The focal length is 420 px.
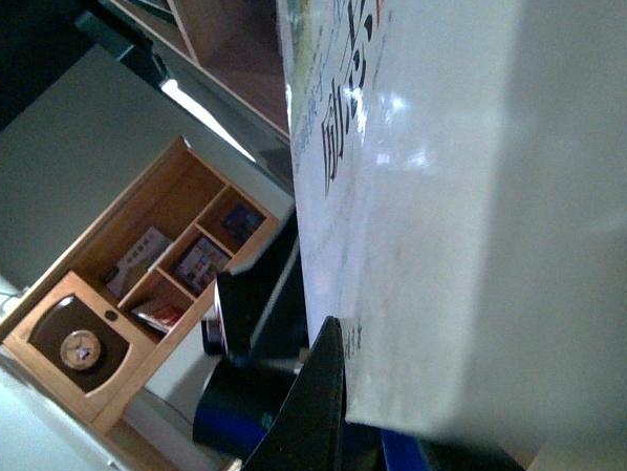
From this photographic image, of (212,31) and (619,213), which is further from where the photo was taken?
(212,31)

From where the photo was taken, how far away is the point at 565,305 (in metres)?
0.067

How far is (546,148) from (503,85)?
0.013 m

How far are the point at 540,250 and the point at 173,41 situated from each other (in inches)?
34.37

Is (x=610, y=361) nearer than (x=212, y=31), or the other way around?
(x=610, y=361)

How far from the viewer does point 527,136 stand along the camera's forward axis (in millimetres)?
68

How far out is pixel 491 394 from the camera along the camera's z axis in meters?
0.067

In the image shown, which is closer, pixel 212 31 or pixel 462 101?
pixel 462 101

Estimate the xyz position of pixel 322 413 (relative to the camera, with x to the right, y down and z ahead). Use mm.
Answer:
(1, 29, 67)

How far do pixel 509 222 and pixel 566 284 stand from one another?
0.014 meters

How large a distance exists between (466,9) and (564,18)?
0.015 metres

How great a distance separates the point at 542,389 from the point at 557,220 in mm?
28

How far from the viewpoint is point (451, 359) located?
0.227ft

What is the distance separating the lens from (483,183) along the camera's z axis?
6.9 cm

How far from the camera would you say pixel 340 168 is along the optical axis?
0.350 feet

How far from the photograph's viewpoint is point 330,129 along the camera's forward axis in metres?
0.115

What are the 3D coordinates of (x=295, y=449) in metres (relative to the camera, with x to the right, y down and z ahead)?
(-0.003, 0.031, 0.060)

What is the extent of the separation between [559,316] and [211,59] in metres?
0.881

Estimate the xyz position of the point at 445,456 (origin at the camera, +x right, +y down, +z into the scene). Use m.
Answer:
(0.019, 0.032, 0.059)

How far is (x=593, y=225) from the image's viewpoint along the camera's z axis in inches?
2.63

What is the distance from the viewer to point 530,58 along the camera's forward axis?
0.219 ft
